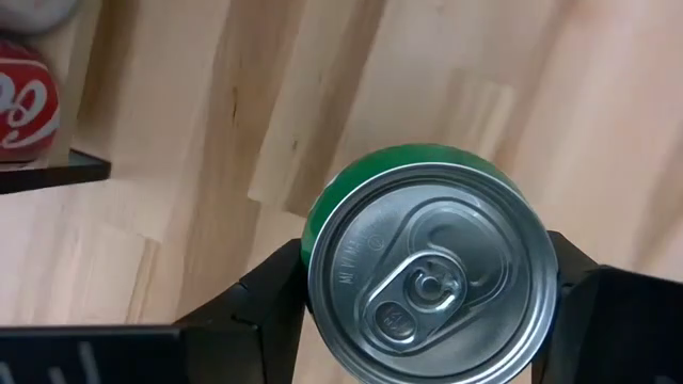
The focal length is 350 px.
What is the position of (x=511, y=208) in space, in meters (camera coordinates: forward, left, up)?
(0.079, -0.038, -0.003)

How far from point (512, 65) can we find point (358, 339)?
0.614 ft

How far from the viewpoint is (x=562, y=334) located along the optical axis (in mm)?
71

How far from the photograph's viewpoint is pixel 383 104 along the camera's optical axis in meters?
0.21

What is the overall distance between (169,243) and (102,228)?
4.5cm

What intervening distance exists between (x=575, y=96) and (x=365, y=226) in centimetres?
18.9

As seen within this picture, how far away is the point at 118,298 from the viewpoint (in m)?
0.23

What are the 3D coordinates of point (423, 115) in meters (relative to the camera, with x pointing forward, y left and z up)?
(0.208, -0.048, 0.048)

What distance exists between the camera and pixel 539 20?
0.648ft

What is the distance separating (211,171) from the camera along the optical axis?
218 millimetres

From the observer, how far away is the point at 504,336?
81 mm

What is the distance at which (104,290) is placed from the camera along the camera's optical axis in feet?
0.76

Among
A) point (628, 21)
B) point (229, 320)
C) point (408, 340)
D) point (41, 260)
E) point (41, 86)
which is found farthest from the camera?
point (41, 260)

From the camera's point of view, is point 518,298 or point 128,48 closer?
point 518,298

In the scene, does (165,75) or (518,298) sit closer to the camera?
(518,298)

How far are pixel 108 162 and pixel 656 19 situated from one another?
338 millimetres

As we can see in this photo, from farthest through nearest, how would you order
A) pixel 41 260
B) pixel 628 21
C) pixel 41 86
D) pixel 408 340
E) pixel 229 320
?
pixel 41 260 > pixel 628 21 > pixel 41 86 > pixel 408 340 > pixel 229 320

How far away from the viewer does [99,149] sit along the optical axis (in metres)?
0.22

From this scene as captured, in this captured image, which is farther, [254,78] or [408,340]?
[254,78]

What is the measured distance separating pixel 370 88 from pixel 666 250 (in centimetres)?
20.8

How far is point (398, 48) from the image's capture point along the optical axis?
0.20 meters

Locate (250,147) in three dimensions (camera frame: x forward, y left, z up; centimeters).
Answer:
(21.5, 5.8, 2.9)

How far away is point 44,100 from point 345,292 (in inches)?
6.86
